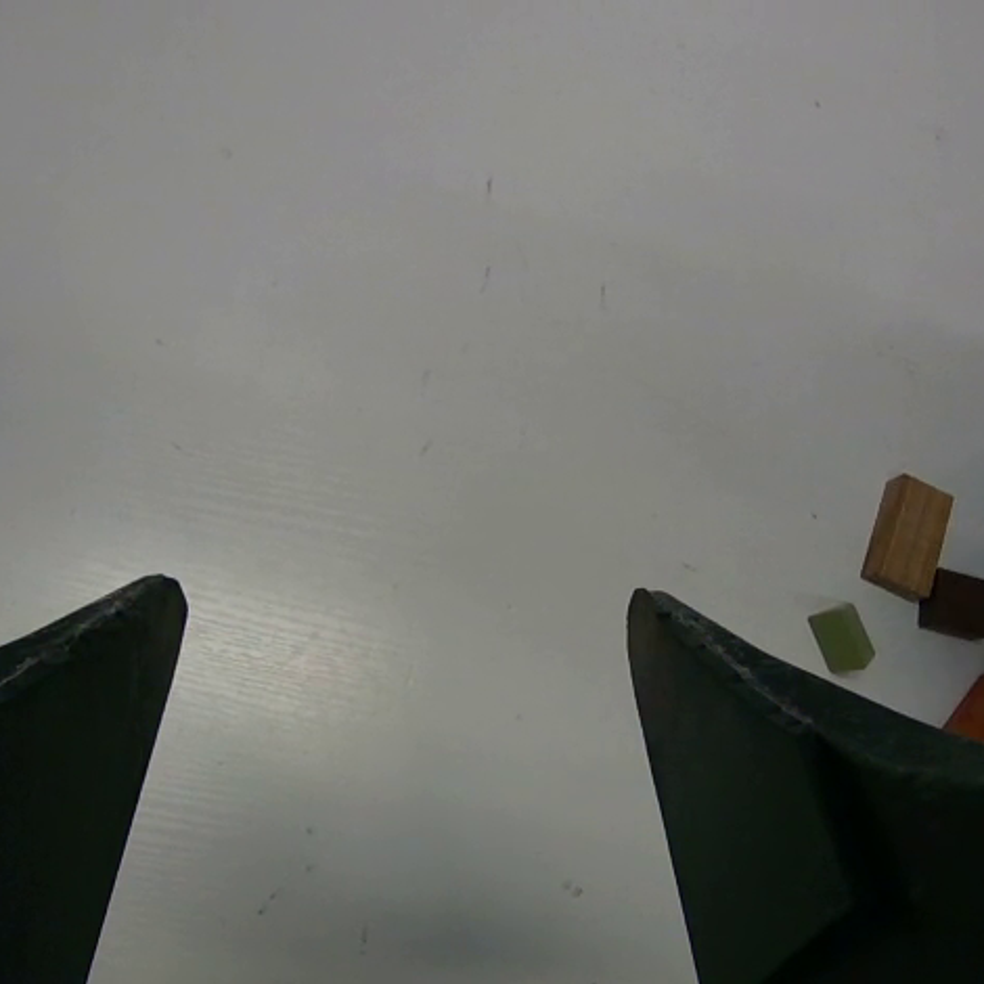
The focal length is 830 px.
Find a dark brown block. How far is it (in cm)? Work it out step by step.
Location: (957, 608)
Endpoints: (950, 636), (966, 575)
Apparent size = √((966 − 950)² + (636 − 575)²) = 63 px
Real size ≈ 3.2 cm
Depth = focal length × real size ÷ apparent size = 830 × 3.2 ÷ 63 = 42.2 cm
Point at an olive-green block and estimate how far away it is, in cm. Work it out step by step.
Location: (840, 633)
Endpoints: (829, 610), (856, 669)
Apparent size = √((856 − 829)² + (669 − 610)²) = 65 px
Real size ≈ 3.1 cm
Depth = focal length × real size ÷ apparent size = 830 × 3.1 ÷ 65 = 39.6 cm
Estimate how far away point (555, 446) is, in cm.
41.3
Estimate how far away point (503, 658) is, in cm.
38.1
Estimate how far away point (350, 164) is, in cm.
44.1
